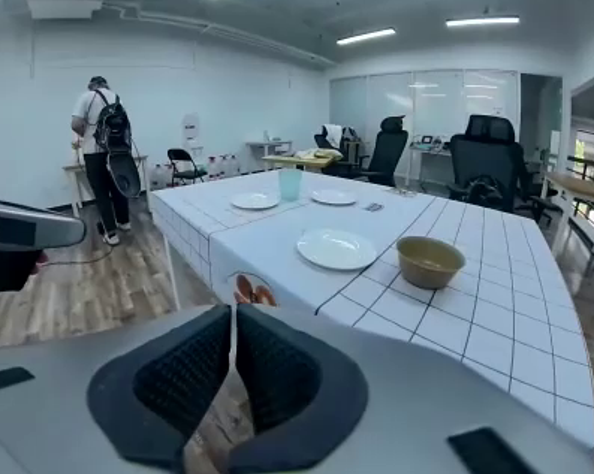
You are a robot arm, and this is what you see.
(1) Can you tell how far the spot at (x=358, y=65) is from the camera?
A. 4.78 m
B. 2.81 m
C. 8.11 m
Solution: A
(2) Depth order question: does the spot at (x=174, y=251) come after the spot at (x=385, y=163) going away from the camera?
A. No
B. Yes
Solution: A
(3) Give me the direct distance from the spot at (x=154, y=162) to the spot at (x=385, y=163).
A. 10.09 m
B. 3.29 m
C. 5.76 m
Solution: B
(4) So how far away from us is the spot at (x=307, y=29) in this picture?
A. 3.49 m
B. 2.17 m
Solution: A
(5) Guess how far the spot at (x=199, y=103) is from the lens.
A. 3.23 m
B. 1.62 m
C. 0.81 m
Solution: A
